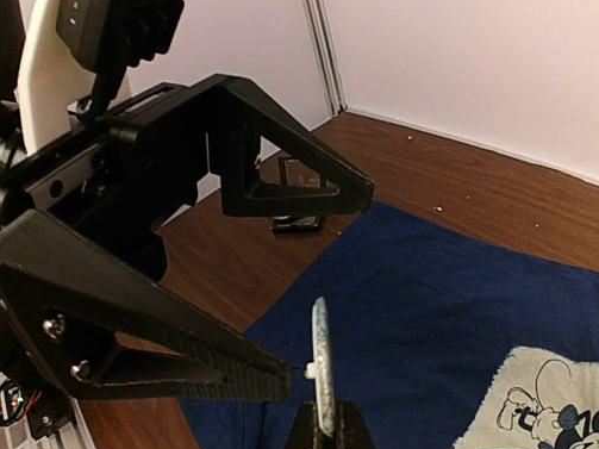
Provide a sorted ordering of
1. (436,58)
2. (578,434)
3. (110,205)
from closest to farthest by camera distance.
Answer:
(110,205)
(578,434)
(436,58)

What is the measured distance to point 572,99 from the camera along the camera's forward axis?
0.471m

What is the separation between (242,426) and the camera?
1.132 feet

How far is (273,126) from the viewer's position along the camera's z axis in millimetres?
158

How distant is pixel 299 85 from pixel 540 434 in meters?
0.761

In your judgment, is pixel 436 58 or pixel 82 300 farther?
pixel 436 58

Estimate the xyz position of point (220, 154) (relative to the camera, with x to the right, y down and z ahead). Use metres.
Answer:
(-0.036, -0.031, 0.178)

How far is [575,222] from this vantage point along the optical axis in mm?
439

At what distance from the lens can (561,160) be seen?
0.538m

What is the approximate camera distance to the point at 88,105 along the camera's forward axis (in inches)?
4.99

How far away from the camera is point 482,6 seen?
0.500 metres

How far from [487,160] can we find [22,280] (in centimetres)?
63.7

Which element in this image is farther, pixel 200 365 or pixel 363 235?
pixel 363 235

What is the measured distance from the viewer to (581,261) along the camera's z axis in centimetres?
39.3

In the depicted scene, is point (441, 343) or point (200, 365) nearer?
point (200, 365)

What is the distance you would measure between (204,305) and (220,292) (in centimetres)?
2.8

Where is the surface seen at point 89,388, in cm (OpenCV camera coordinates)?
(-6.5, 5.1, 10.7)

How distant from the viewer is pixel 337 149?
2.375ft

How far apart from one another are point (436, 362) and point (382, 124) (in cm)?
52.4

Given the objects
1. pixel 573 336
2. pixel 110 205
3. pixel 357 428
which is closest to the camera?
pixel 357 428

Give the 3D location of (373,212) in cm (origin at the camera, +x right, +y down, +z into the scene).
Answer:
(10.4, -1.7, 56.2)

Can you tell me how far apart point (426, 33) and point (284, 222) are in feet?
1.311

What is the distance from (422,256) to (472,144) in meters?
0.281
